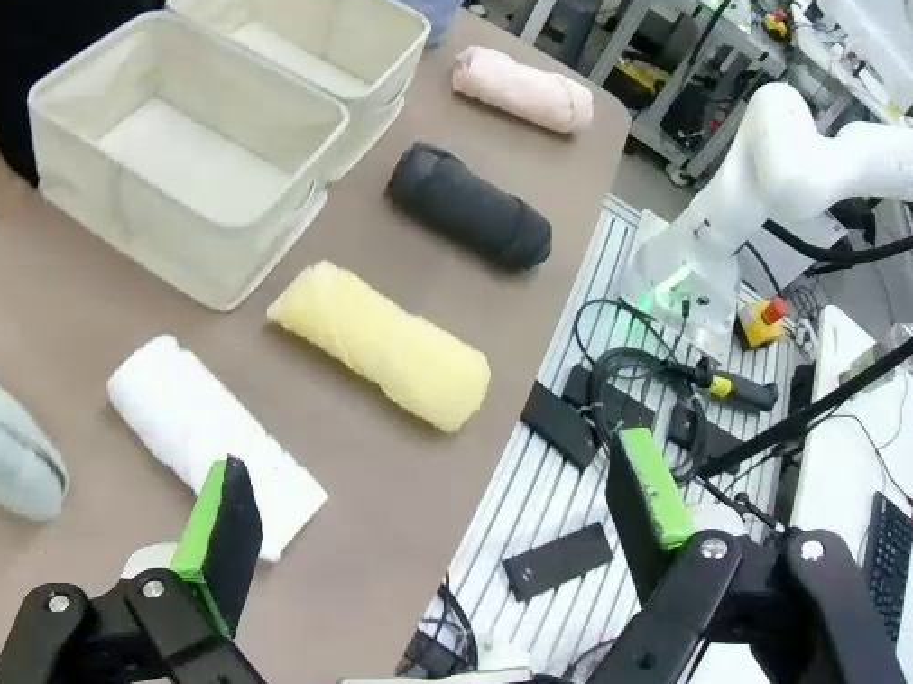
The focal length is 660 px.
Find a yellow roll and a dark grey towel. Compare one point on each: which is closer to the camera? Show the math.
Yellow roll: pixel (430, 372), depth ≈ 61.5 cm
Dark grey towel: pixel (433, 188), depth ≈ 75.6 cm
Compare the depths: 61.5 < 75.6
Closer: yellow roll
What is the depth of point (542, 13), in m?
2.178
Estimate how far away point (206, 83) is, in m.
0.731
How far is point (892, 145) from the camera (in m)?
0.638
